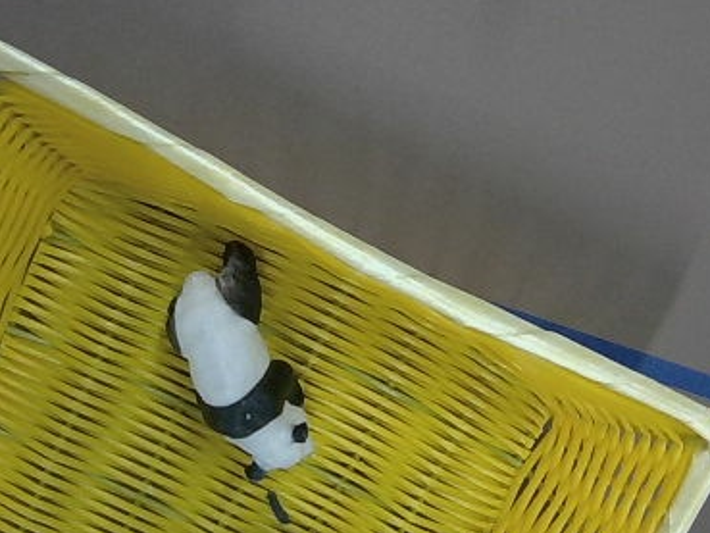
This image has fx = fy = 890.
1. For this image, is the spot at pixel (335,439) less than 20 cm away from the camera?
No.
